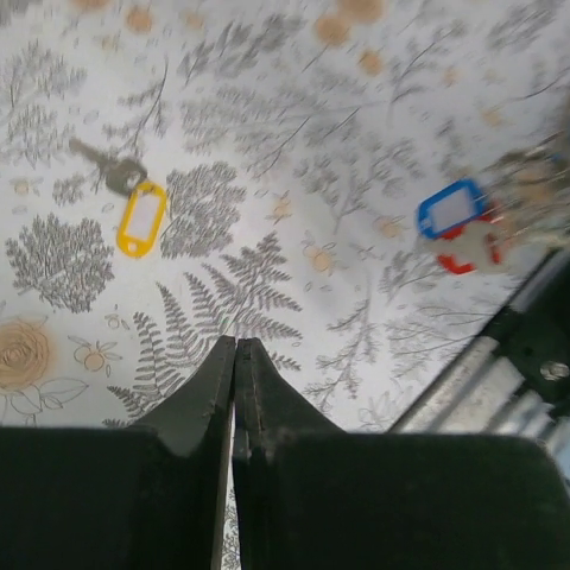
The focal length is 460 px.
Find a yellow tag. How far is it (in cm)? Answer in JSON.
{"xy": [145, 208], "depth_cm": 28.9}
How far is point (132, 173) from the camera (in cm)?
29.3
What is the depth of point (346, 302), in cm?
30.4
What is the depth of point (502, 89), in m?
0.372
